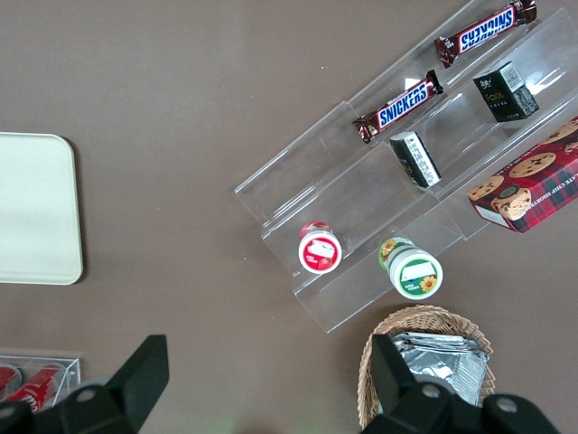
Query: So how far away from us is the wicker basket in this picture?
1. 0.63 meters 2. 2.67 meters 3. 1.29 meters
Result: 1
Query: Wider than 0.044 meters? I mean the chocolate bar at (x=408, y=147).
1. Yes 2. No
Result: 2
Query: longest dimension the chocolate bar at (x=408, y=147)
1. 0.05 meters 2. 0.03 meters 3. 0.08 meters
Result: 3
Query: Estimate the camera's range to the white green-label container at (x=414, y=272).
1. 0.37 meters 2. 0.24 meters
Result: 1
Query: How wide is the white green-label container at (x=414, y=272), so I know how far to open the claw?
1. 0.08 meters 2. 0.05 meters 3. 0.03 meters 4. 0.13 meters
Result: 2
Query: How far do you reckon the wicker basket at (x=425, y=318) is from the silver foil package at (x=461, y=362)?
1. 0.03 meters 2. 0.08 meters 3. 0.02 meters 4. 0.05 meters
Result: 2
